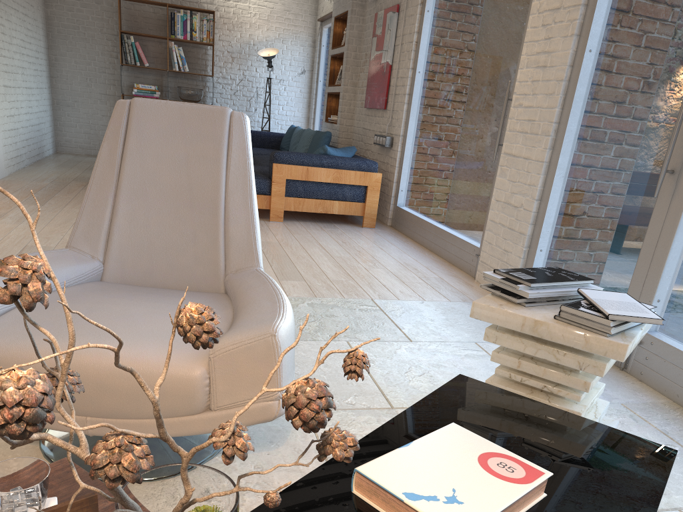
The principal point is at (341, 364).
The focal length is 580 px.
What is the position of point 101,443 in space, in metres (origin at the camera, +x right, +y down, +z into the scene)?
(-0.19, 0.06, 0.46)

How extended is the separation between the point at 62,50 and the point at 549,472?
9829 millimetres

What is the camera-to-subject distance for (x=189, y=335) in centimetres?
42

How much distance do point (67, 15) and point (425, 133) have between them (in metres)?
6.24

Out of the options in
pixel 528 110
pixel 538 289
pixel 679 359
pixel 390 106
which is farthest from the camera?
pixel 390 106

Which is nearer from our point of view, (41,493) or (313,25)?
(41,493)

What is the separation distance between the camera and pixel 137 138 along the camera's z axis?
1.96 m

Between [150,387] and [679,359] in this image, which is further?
[679,359]

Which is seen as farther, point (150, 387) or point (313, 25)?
point (313, 25)

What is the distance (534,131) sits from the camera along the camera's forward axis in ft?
11.7

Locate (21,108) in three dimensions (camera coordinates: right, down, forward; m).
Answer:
(-3.83, -3.07, 6.97)

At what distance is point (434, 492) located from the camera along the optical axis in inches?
42.3

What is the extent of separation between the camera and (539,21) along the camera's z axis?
353 cm

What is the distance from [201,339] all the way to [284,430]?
161 centimetres

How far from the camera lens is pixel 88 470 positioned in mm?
1656

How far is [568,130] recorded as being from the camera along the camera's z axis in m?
3.34

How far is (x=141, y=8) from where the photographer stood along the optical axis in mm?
8513

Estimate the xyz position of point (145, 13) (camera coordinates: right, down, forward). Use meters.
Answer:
(-2.88, -5.17, 8.55)

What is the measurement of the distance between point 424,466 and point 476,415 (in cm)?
40

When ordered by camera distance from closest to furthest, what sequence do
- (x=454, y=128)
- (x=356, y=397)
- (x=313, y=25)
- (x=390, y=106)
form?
(x=356, y=397)
(x=454, y=128)
(x=390, y=106)
(x=313, y=25)

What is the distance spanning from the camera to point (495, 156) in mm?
3983

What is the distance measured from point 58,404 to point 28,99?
8405 mm

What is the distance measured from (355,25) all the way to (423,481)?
7.08 metres
